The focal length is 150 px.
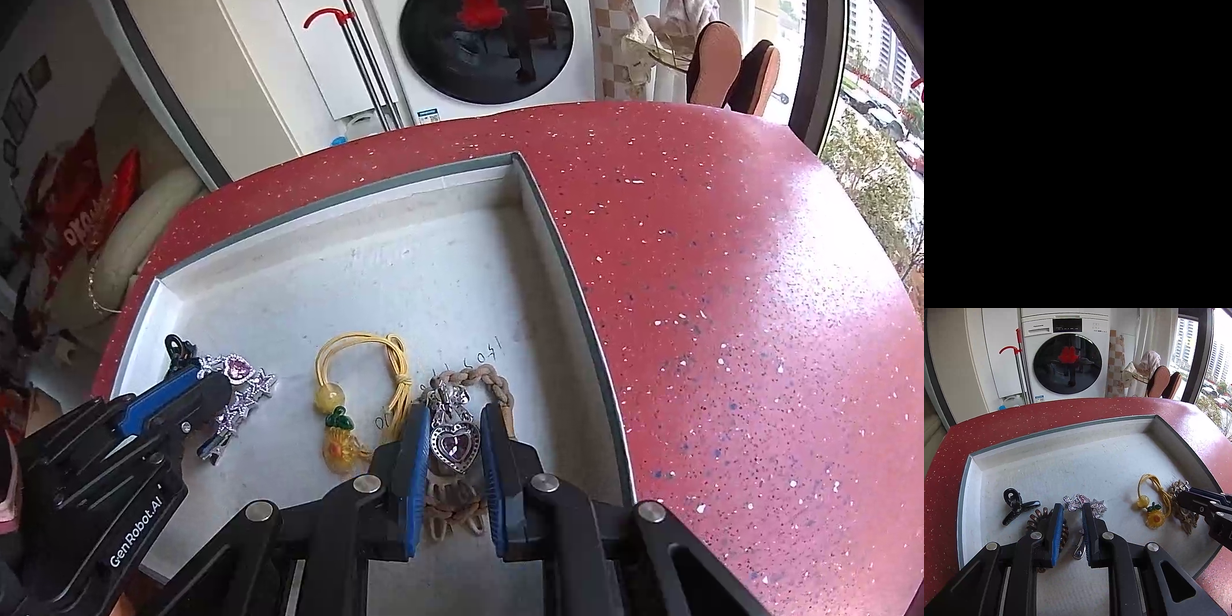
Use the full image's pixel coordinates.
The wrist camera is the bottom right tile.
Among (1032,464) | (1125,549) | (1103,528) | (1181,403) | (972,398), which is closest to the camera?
(1125,549)

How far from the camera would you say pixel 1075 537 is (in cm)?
12.3

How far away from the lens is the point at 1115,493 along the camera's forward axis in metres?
0.154

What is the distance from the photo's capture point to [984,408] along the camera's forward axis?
70.1 centimetres

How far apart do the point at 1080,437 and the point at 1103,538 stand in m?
0.142

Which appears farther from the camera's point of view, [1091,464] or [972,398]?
[972,398]

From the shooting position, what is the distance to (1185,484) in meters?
0.153

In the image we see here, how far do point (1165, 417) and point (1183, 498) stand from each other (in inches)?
8.67

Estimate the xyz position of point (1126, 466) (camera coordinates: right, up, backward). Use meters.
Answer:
(0.061, -0.005, -0.179)

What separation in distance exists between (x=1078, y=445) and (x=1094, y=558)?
15.5 cm

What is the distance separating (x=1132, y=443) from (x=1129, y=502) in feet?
0.326

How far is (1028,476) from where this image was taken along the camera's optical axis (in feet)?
0.549

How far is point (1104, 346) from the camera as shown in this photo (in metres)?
0.822

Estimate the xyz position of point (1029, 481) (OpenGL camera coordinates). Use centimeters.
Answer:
(-5.6, -2.3, -16.3)

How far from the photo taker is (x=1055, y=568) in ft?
0.338

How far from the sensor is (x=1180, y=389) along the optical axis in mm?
846

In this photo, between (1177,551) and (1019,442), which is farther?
(1019,442)
